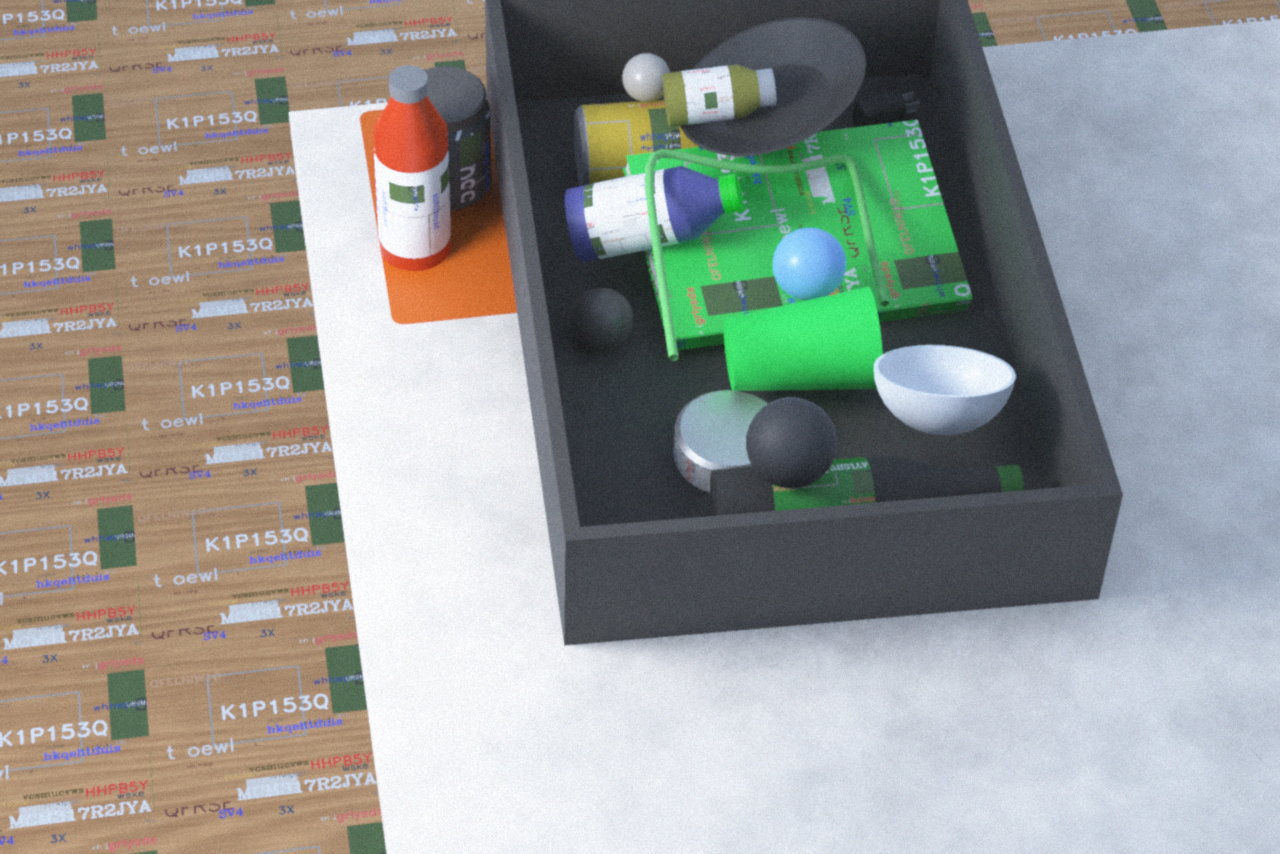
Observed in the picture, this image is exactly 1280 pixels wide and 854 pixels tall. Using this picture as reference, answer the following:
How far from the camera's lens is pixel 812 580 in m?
2.108

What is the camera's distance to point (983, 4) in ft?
12.891

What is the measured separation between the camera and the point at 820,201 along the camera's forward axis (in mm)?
2366

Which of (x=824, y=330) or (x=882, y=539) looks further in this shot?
(x=824, y=330)

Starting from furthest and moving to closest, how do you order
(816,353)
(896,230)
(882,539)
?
1. (896,230)
2. (816,353)
3. (882,539)

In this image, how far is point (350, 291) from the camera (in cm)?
236.2

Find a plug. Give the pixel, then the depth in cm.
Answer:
[883,109], 247.9 cm

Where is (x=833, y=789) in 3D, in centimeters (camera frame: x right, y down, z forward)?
(13.6, 25.5, 205.0)

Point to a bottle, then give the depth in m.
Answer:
(412, 175), 2.299 m

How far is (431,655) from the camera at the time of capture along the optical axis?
83.42 inches

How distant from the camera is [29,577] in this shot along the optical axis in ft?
10.600

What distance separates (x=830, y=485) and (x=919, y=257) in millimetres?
281

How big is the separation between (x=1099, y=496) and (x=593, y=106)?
58.4 centimetres

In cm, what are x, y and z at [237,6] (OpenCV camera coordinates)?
(-53.6, -56.0, 388.5)

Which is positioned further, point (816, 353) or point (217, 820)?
point (217, 820)

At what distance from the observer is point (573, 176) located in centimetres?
245.5

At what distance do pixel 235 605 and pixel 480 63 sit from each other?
93.8cm

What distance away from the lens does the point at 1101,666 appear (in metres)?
2.129

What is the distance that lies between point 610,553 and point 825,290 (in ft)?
1.049
